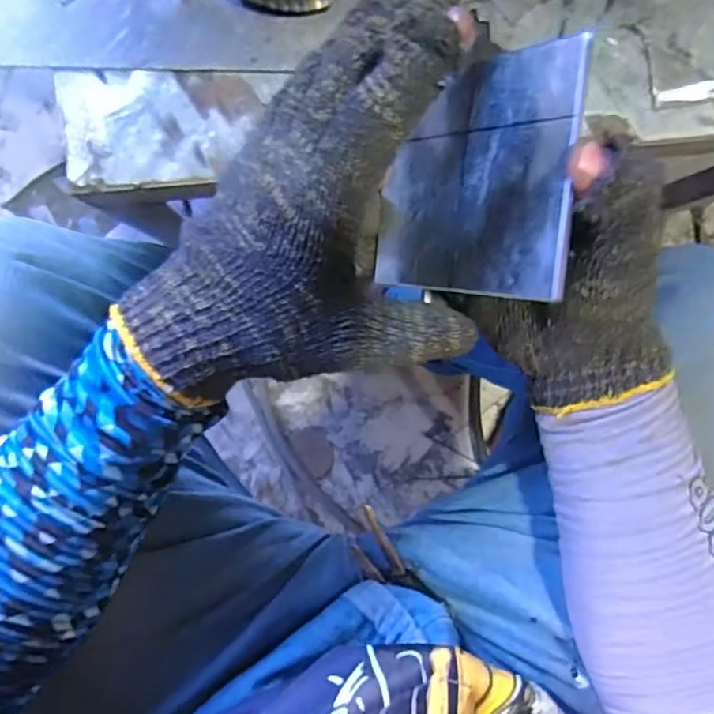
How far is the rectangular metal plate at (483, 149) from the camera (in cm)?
27.1
